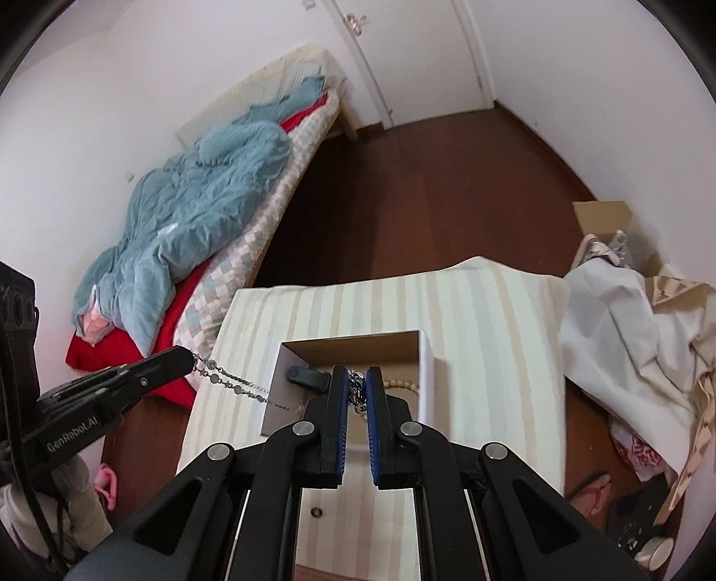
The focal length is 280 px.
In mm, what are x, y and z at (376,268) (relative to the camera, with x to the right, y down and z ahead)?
(82, -138, 1082)

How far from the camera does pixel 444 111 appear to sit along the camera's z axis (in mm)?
1749

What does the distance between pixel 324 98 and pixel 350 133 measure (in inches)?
21.90

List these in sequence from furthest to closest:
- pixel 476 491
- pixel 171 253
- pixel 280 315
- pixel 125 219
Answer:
pixel 125 219 → pixel 171 253 → pixel 280 315 → pixel 476 491

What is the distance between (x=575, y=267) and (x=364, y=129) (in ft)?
6.635

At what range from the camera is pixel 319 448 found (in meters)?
0.075

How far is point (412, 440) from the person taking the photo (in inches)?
2.93

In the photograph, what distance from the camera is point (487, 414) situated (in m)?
0.259

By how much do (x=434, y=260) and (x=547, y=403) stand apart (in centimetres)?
81.8

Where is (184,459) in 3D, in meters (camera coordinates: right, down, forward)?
(-0.310, 0.282, 0.367)

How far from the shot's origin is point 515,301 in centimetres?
31.7

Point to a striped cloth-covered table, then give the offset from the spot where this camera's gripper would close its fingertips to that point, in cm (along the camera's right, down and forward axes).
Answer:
[492,322], offset (17.0, -1.3, 18.8)

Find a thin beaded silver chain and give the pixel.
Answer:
(232,384)

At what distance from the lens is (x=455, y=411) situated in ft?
0.906

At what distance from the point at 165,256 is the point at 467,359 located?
64.3cm

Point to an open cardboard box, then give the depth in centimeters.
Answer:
(354,341), 30.8 centimeters

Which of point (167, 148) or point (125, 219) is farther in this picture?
point (167, 148)

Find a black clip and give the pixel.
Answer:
(306, 377)

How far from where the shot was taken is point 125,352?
0.608 m

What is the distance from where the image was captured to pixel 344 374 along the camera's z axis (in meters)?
0.114

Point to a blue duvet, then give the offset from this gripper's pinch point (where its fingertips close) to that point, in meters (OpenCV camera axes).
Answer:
(202, 201), offset (-0.511, -0.376, 0.638)

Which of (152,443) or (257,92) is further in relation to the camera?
(257,92)

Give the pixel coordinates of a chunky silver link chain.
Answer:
[356, 390]
